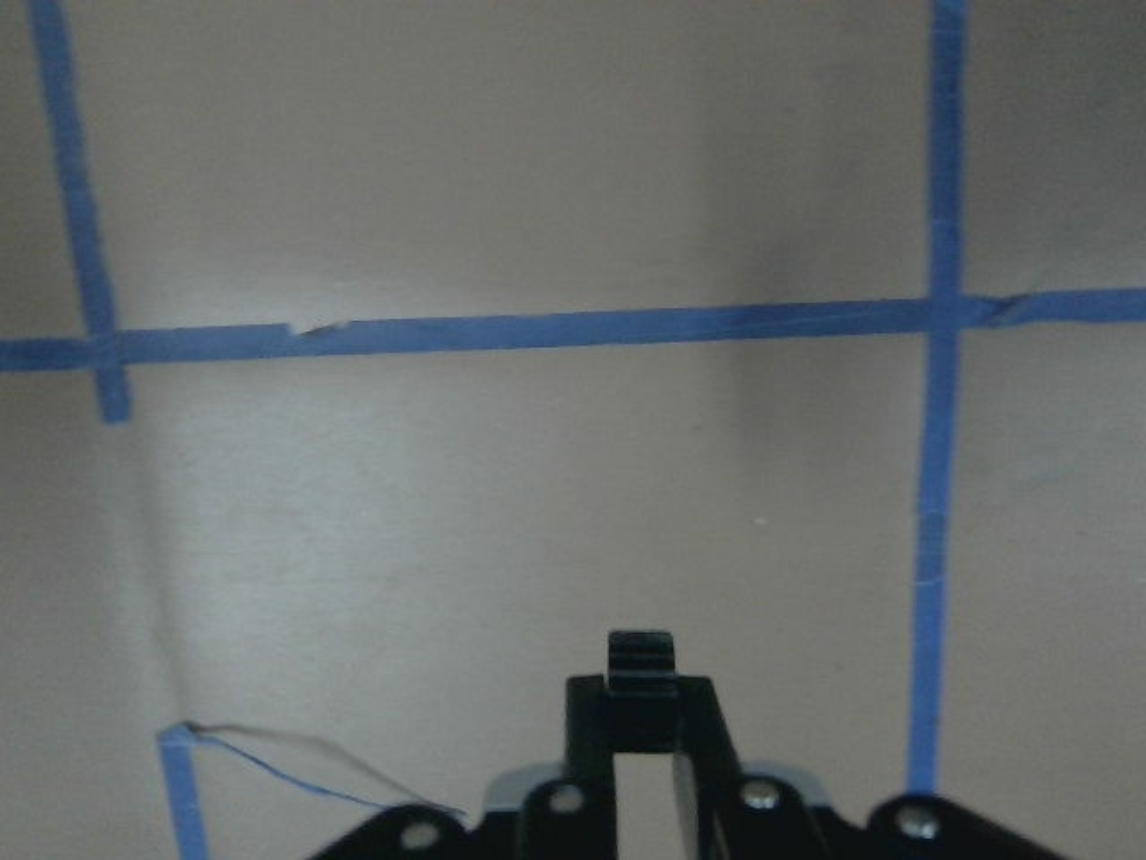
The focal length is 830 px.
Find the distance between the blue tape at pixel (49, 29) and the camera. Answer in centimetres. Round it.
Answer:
Roughly 22 centimeters.
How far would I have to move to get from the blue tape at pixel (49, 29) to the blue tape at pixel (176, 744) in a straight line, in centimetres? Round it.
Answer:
They're about 22 centimeters apart.
